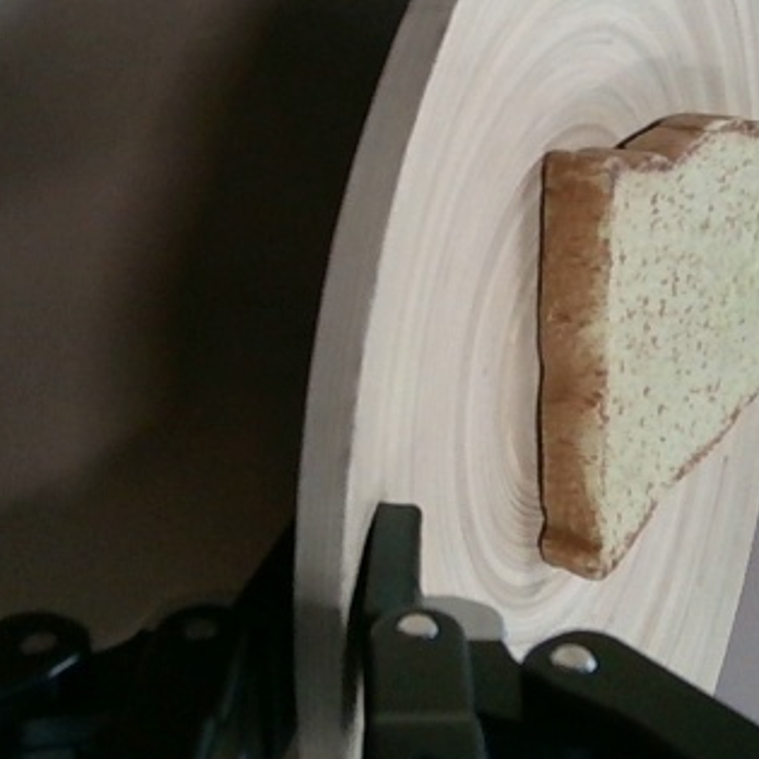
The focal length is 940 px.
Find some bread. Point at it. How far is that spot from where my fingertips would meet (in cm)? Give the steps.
Where the fingertips would meet: at (346, 594), depth ≈ 16.4 cm
Bread: at (668, 230), depth ≈ 25.3 cm
Forward = object depth - fingertip depth = 25.3 - 16.4 = 8.9 cm
Right of the fingertips ≈ 8.2 cm
Down from the fingertips ≈ -6.5 cm
Distance = √(forward² + right² + down²) = √(8.9² + 8.2² + (-6.5)²) = 13.7 cm
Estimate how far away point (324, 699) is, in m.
0.12
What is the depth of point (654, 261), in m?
0.25
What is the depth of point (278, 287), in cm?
20.5
